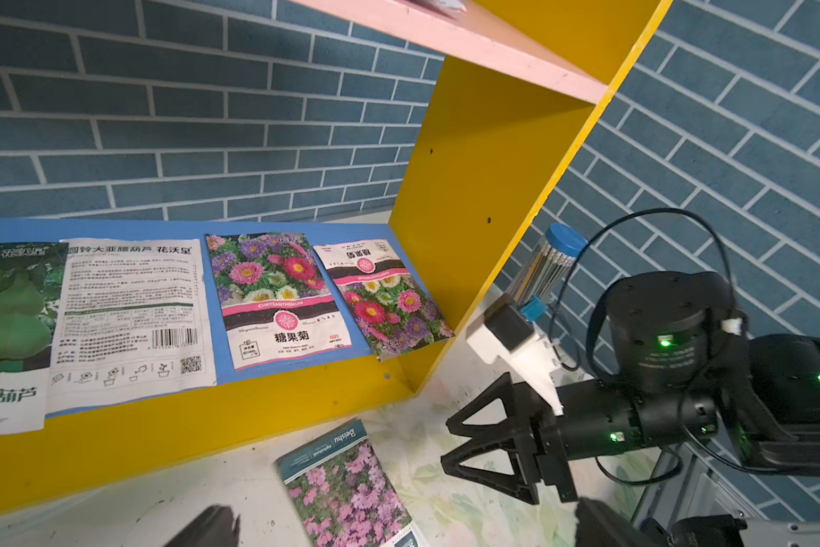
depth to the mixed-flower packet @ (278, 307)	36.5 centimeters.
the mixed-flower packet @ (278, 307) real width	10.8 centimeters.
